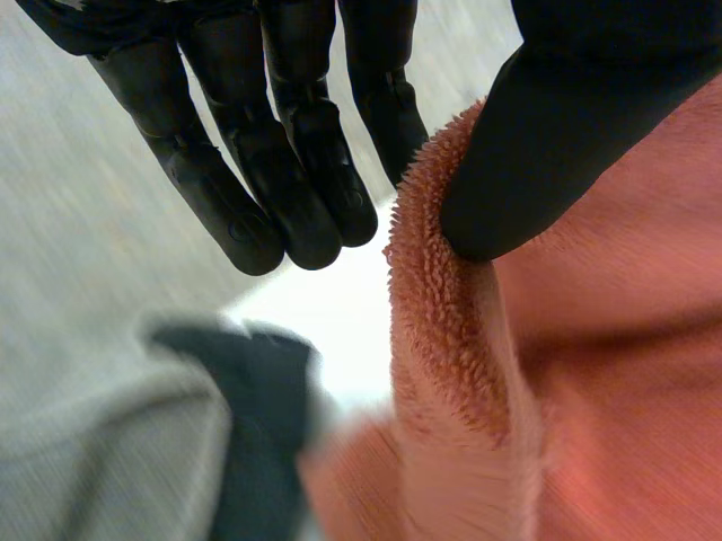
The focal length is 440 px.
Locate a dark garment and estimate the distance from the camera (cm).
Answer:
(265,428), 26.7 cm

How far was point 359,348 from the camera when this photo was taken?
15.13 inches

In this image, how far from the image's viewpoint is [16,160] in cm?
46.7

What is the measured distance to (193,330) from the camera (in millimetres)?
321

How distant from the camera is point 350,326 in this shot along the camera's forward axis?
16.60 inches

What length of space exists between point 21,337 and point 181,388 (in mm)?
401

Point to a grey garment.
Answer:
(103, 462)

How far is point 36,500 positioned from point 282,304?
335 millimetres

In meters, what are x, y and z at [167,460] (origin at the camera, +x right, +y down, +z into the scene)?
(-0.108, 0.103, 0.244)

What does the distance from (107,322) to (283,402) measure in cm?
39.0

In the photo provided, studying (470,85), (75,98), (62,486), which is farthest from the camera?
(470,85)

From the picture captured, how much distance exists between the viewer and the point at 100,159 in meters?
0.496

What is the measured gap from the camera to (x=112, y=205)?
1.686ft

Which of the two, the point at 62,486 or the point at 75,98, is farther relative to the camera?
the point at 75,98

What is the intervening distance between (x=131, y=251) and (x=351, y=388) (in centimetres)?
35.3

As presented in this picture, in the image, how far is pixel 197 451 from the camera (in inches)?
9.91

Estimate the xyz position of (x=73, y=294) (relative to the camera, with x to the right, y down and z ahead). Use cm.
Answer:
(-34.5, 2.5, 52.6)

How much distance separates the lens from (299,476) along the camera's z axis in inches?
9.95
